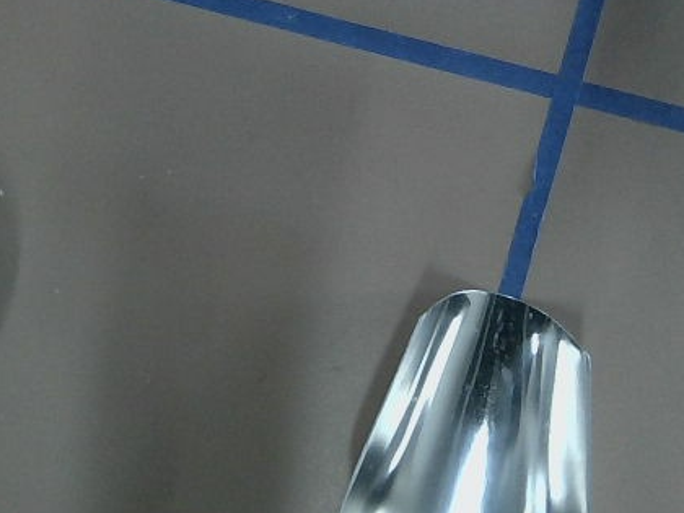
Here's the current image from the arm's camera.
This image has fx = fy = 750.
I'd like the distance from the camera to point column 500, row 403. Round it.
30 cm
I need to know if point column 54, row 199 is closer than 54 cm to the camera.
Yes
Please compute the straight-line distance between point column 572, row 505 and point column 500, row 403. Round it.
5 cm
